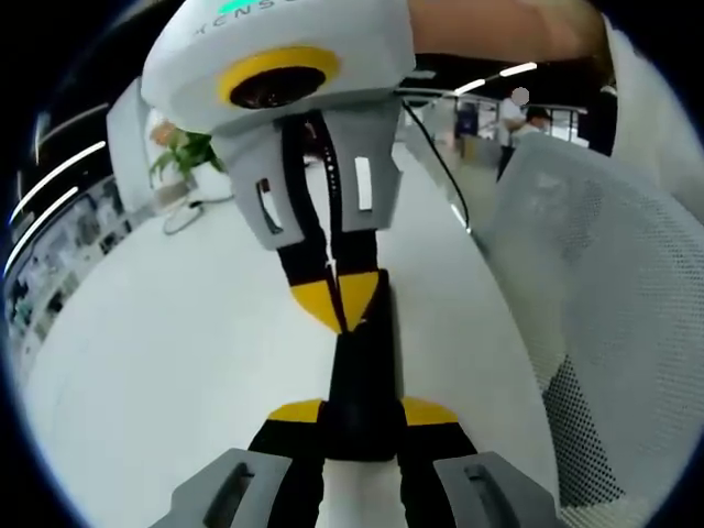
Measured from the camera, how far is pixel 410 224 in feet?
1.001

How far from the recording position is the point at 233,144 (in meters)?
0.076

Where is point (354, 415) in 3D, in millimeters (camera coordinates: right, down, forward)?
(-5, 65, 104)

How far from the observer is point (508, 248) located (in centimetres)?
25.1

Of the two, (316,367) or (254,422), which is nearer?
(254,422)

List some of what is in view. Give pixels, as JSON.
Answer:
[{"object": "white table", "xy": [165, 363]}]

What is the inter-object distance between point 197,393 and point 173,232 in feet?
1.695

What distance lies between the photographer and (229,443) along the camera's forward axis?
0.102 metres

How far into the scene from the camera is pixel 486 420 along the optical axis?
10.7cm

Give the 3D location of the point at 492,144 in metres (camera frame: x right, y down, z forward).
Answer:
(2.230, -2.455, 3.097)

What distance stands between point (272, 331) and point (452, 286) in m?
0.161

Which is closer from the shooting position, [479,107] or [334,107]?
[334,107]

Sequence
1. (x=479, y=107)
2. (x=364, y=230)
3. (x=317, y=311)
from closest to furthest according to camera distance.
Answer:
1. (x=364, y=230)
2. (x=317, y=311)
3. (x=479, y=107)

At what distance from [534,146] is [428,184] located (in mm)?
308

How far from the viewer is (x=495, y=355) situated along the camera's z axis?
0.463 feet

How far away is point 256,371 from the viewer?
0.147 metres

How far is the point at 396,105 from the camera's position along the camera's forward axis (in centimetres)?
7.4

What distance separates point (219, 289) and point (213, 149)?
0.626 ft
